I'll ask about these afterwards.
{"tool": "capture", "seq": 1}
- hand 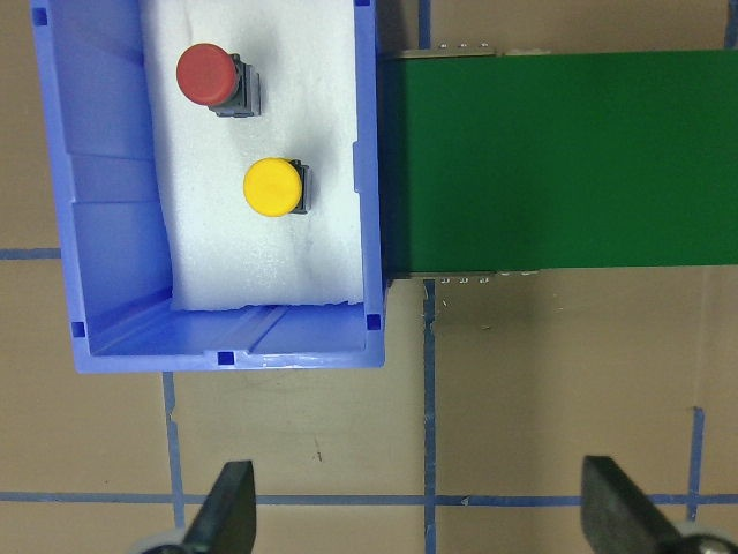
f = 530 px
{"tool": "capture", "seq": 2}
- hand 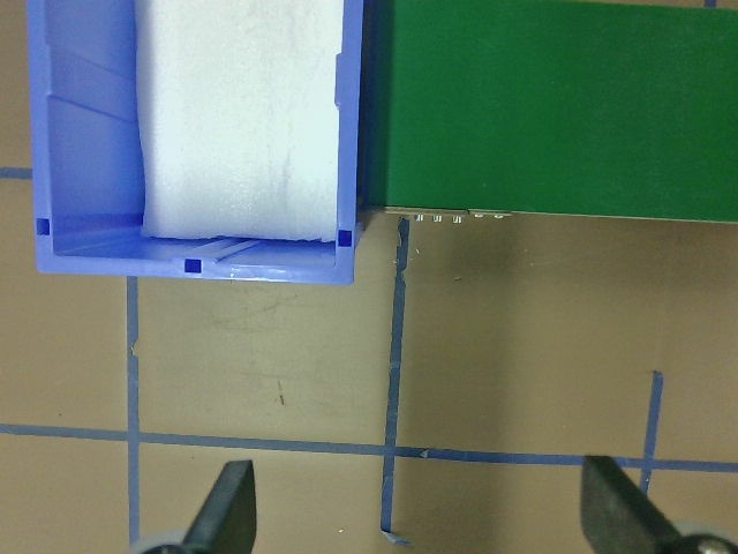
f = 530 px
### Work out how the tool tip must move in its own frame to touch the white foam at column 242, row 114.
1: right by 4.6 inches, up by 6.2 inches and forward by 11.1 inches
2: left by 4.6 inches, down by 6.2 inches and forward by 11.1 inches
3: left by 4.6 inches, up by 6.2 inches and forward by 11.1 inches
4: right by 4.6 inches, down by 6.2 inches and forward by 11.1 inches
3: left by 4.6 inches, up by 6.2 inches and forward by 11.1 inches

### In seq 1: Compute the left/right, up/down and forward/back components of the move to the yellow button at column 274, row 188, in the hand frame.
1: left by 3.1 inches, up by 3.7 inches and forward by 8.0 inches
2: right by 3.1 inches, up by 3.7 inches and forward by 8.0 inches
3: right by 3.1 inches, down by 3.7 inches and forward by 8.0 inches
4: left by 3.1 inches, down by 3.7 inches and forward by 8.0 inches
1: left by 3.1 inches, up by 3.7 inches and forward by 8.0 inches

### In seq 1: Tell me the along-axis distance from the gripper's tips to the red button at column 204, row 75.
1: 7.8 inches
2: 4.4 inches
1: 7.8 inches

